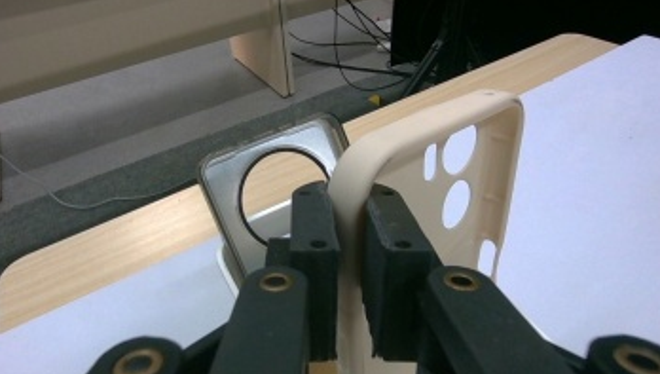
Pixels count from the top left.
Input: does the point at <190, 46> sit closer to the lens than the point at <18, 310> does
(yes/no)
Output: no
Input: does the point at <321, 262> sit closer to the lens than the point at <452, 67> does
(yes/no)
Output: yes
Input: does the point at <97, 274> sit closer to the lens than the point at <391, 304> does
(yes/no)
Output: no
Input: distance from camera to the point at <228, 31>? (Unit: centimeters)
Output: ~153.6cm
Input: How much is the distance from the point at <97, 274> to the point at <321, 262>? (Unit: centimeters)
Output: ~32.4cm
